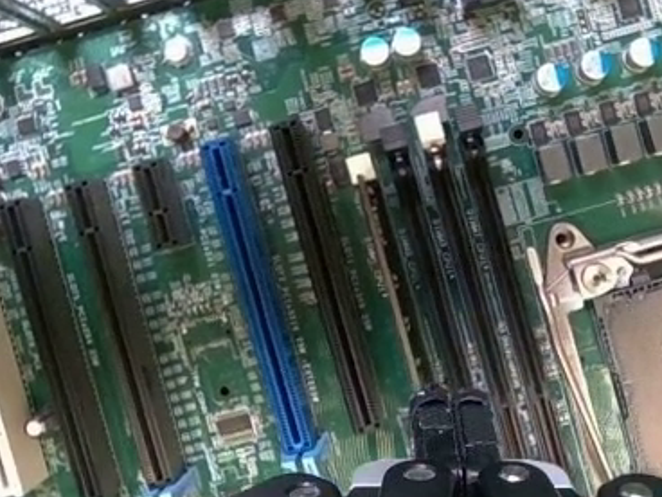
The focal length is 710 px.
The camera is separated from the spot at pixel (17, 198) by 21 cm.
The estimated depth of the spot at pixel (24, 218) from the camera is 21 cm.
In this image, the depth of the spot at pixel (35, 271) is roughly 21 cm.
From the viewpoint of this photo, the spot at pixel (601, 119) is 20 cm away.
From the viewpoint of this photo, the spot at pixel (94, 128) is 21 cm away.
